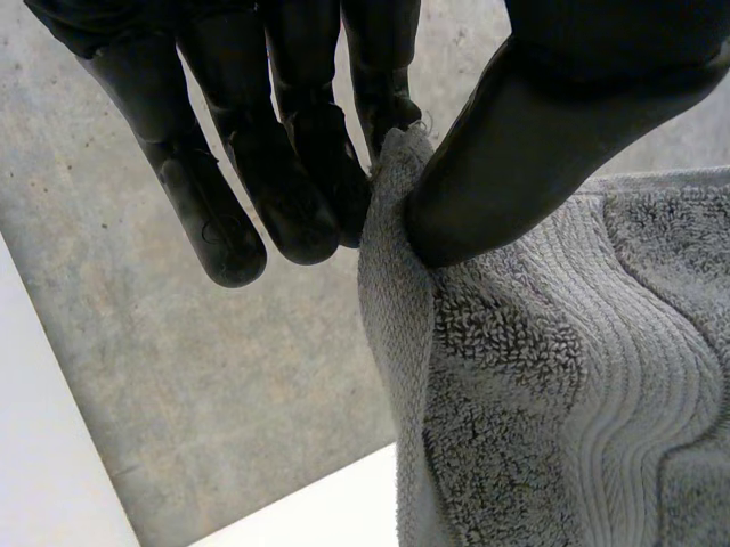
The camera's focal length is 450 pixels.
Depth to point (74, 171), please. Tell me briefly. The camera is 62.6 cm from point (74, 171).
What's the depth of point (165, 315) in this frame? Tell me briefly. Looks like 64.4 cm.
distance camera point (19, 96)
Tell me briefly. Somewhere near 61.6 cm.
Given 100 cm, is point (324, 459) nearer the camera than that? yes
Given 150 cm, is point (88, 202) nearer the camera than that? yes
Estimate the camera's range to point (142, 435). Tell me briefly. Its depth is about 63.4 cm.
